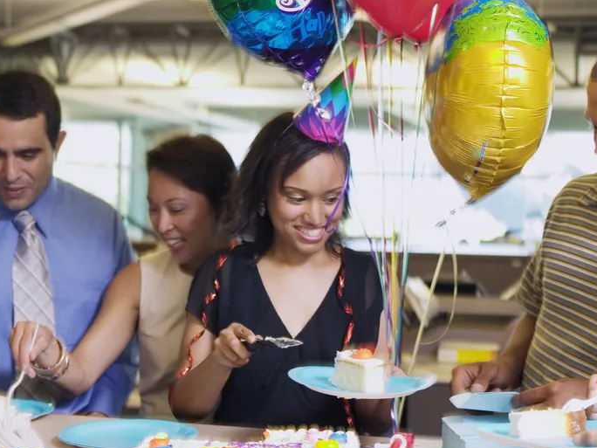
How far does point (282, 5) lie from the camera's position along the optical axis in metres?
1.69

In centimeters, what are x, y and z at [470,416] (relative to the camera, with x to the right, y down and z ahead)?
(35, 39, 176)

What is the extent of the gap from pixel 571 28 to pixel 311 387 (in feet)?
30.1

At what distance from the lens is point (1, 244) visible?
2.38m

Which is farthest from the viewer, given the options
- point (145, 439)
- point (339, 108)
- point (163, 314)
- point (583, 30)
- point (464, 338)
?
point (583, 30)

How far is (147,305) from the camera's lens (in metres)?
2.31

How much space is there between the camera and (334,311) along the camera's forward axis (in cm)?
202

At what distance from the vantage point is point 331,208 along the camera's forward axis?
1979 millimetres

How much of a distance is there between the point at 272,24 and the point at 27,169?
0.98 meters

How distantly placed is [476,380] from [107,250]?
111 centimetres

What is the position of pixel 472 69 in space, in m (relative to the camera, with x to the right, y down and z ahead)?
(0.32, -0.28, 1.60)

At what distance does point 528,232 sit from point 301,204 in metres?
10.1

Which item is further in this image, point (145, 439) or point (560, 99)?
point (560, 99)

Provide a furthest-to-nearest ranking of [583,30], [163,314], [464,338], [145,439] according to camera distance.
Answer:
[583,30]
[464,338]
[163,314]
[145,439]

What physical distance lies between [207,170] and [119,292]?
40cm

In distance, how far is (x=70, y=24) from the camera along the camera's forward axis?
30.5 ft

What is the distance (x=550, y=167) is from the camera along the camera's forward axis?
38.8 feet

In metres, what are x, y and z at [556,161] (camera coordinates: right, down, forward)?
(3.53, -0.85, 11.90)

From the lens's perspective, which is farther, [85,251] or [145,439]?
[85,251]

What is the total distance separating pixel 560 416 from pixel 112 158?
13.2 m

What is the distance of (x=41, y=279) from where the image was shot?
237 cm

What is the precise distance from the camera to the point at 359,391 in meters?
1.63

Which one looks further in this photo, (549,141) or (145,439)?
(549,141)
